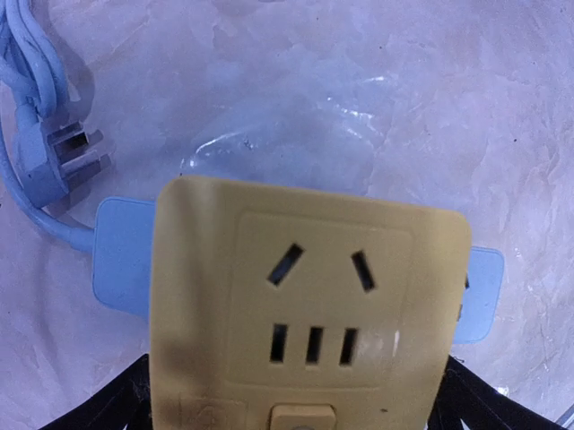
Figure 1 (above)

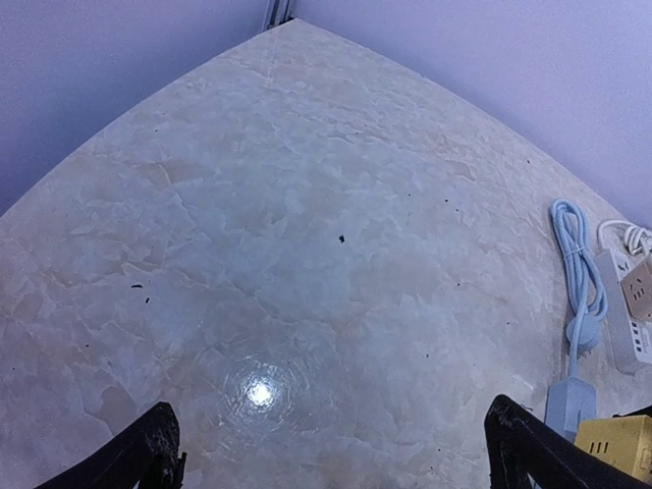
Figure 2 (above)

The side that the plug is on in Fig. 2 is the right.
